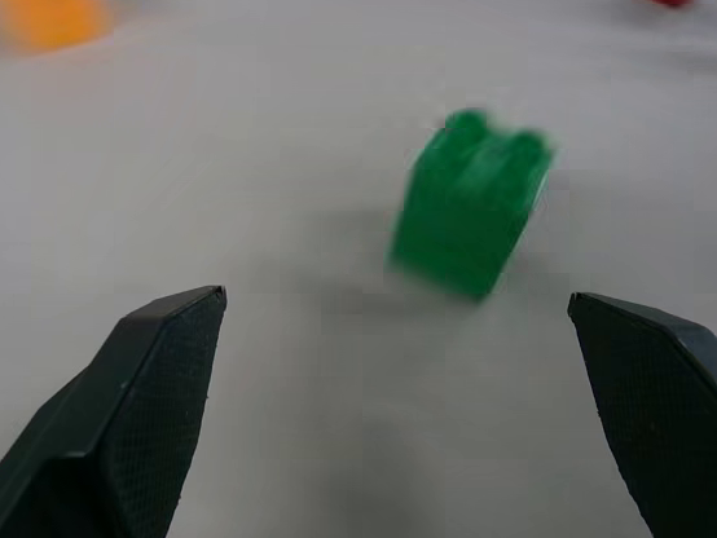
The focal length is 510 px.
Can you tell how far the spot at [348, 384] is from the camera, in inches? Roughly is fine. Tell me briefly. About 5 in.
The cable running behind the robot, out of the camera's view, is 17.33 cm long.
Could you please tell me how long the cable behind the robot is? The cable behind the robot is 17.33 cm long.
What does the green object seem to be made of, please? Shiny plastic
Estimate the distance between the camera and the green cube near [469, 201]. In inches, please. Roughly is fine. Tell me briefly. I'd estimate 5 in.
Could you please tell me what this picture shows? A green block with studs on top sits on a pale surface between two dark gripper fingers, with blurry orange and red objects near the top corners.
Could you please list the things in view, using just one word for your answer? Blocks
